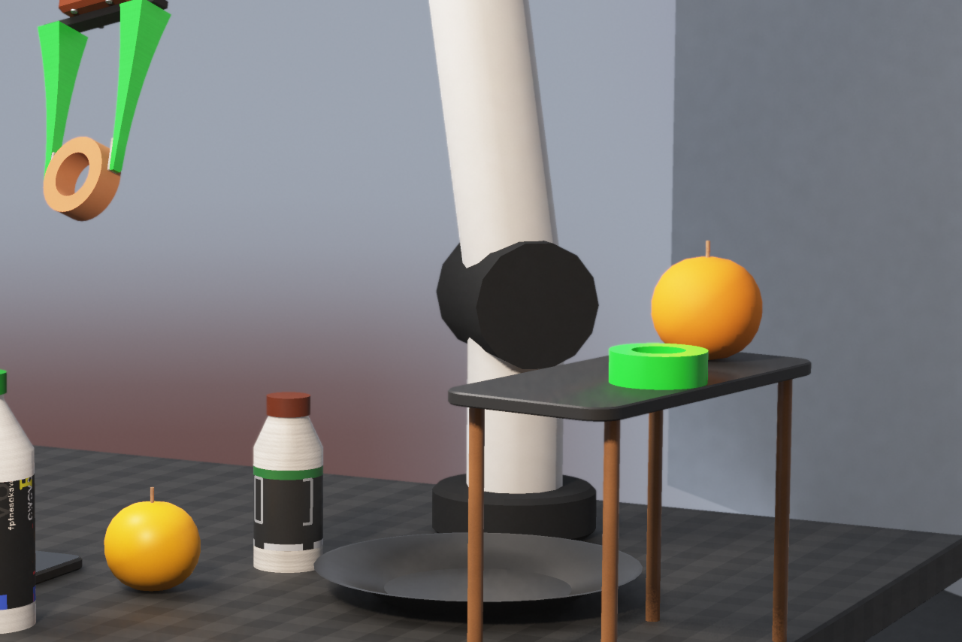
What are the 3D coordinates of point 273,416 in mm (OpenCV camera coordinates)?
(-142, 65, 2012)

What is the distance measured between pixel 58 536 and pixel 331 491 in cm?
26.3

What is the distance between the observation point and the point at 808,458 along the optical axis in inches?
256.82

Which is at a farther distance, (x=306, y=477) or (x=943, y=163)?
(x=943, y=163)

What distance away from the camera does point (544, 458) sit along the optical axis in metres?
2.123

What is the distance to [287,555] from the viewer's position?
2.010 meters

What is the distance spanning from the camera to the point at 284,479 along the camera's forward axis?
200.3cm

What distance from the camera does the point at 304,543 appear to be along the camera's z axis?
2012 millimetres

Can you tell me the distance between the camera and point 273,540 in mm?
2010

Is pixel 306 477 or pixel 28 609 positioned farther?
pixel 306 477

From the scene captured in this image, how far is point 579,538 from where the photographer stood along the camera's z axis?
6.967 ft

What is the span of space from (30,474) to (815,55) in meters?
4.741

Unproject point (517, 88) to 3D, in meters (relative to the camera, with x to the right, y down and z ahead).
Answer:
(0.026, -0.164, 2.081)

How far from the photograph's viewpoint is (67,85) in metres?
2.075

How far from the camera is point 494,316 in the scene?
2080mm

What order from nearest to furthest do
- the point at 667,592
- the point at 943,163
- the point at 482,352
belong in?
the point at 667,592
the point at 482,352
the point at 943,163

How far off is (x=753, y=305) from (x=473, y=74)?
367 millimetres

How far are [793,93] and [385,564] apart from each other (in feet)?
15.194

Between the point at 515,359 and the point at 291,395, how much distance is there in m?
0.171

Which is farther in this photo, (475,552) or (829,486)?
(829,486)

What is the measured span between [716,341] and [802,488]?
15.790ft

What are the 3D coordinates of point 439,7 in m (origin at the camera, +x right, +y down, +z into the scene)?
(-0.029, -0.221, 2.080)

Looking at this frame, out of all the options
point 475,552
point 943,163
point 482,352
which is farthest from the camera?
point 943,163
